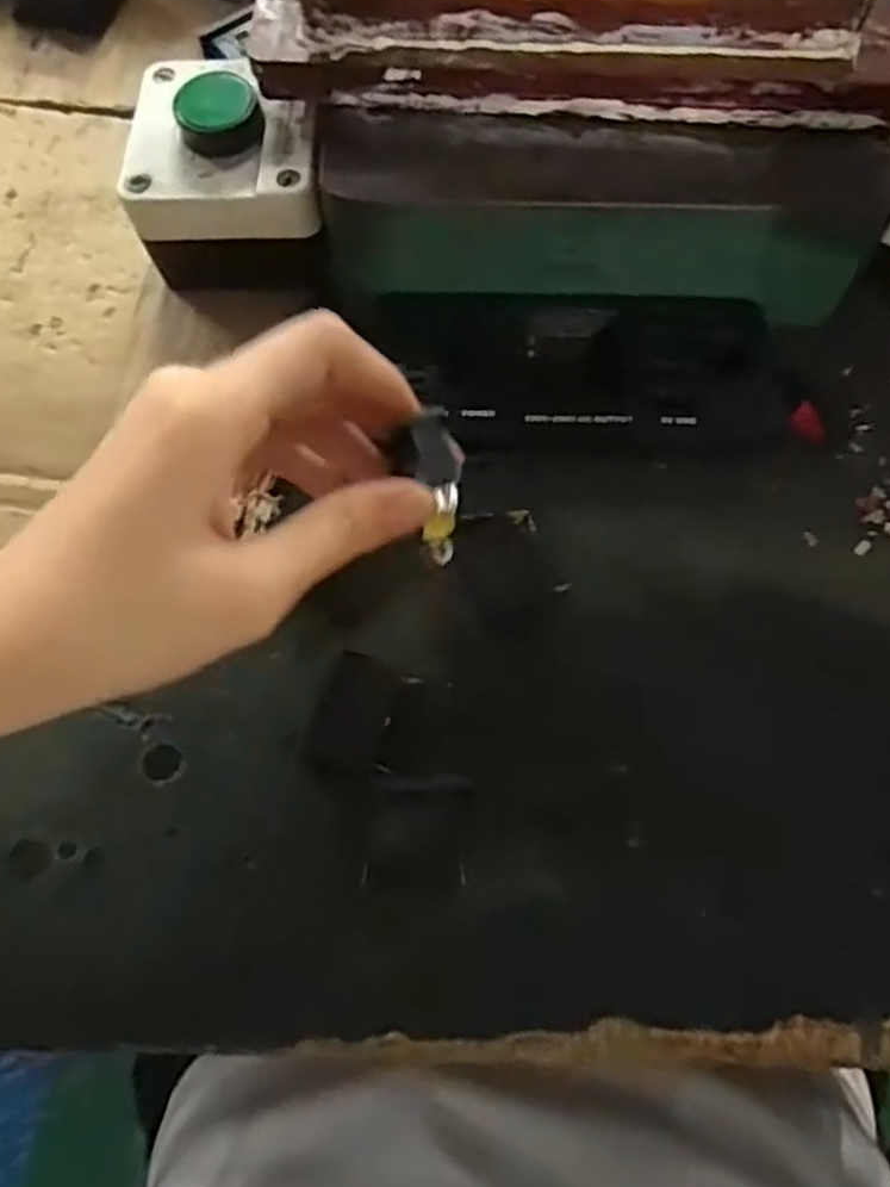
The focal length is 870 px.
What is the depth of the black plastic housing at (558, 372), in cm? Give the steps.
Edge pixels: (354, 313), (822, 437)
Physical size ≈ 17.5 cm
Size in pixels = sqrt((822 - 354)^2 + (437 - 313)^2) = 484 px
Depth = focal length * physical size / size in pixels = 870 * 17.5 / 484 = 31.5 cm
